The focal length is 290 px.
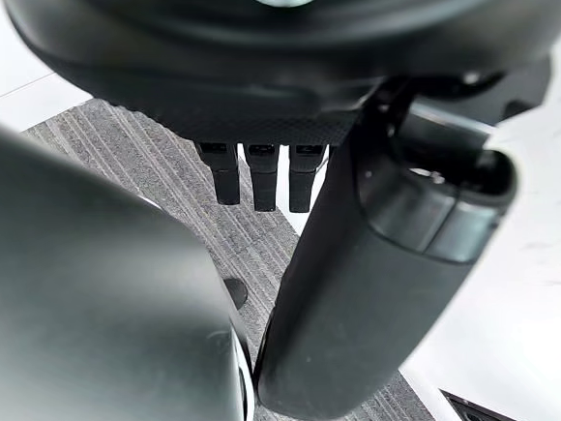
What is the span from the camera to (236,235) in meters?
0.62

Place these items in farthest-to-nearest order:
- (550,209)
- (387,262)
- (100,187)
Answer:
(550,209)
(100,187)
(387,262)

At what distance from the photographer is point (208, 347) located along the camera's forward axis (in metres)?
0.07

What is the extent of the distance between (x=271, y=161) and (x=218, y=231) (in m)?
0.52

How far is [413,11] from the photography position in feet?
0.13

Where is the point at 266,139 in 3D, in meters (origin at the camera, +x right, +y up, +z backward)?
(-0.004, 0.018, -0.077)

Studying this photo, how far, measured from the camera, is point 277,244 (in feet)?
2.07

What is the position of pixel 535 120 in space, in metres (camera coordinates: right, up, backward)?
(0.150, 0.053, -0.169)

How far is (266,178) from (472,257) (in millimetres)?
107

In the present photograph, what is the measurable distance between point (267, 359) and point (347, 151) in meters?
0.05

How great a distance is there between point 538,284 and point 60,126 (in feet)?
2.66

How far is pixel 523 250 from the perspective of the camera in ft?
0.71

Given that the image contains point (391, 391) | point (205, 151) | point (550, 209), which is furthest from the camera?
point (391, 391)

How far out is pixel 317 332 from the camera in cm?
5.7

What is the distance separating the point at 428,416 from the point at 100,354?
0.74 metres

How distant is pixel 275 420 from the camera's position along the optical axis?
53.1 cm

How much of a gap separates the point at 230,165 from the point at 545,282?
25.5cm

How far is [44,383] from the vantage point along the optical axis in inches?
1.70

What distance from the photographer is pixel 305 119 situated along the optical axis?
0.216 feet

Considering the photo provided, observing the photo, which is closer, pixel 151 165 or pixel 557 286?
pixel 557 286

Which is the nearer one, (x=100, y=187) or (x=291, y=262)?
(x=291, y=262)

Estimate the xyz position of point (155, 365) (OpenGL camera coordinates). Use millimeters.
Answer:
(-27, -33, -60)

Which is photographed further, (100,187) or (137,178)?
(137,178)
